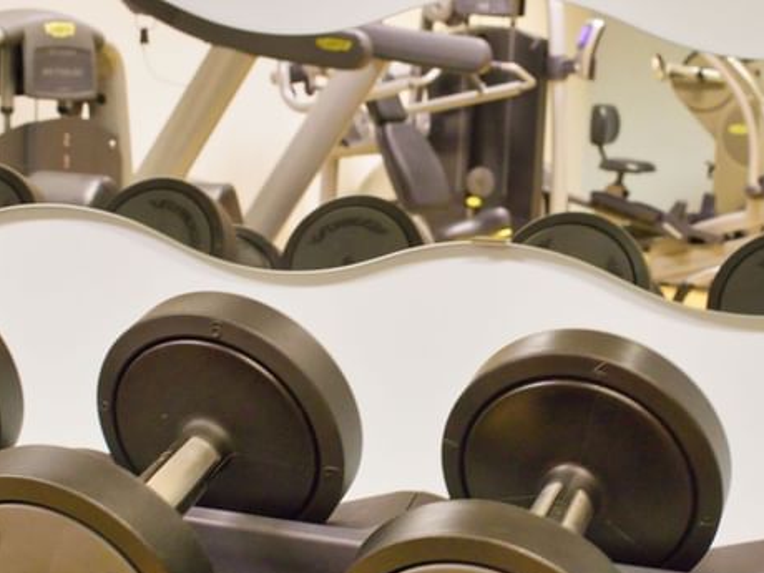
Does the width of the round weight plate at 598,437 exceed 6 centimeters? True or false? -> true
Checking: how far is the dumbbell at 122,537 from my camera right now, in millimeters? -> The depth is 668 millimeters.
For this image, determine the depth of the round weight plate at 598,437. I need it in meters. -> 0.76 meters.
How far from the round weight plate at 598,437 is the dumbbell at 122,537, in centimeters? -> I get 23 centimeters.
